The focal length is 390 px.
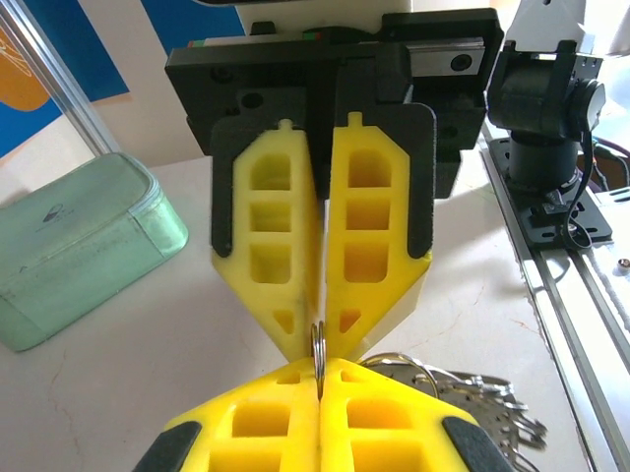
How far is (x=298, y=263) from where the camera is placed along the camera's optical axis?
0.315ft

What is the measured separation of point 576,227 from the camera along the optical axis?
0.352 m

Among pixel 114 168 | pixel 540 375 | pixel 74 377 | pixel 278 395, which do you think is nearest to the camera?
pixel 278 395

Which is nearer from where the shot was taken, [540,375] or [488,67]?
[488,67]

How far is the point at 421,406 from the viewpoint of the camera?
0.069m

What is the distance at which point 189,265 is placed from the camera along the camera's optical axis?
48.8 centimetres

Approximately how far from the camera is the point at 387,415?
0.073 m

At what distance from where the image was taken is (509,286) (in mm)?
337

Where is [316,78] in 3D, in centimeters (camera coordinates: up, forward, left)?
(4.4, 10.9, 0.0)

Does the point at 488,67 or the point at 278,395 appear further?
the point at 488,67

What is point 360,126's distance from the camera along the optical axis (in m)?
0.098

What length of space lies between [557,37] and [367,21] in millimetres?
273

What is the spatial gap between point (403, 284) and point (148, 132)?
843mm

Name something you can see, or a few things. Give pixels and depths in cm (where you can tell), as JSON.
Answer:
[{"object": "mint-green lidded box", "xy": [79, 246], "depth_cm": 43.7}, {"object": "keyring", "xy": [317, 346]}]

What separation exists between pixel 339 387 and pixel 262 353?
11.64 inches

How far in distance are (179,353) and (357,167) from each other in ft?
1.134

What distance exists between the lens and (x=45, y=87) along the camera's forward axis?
733mm

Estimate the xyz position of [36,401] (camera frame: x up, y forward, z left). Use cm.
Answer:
(-16.8, 38.7, 28.1)
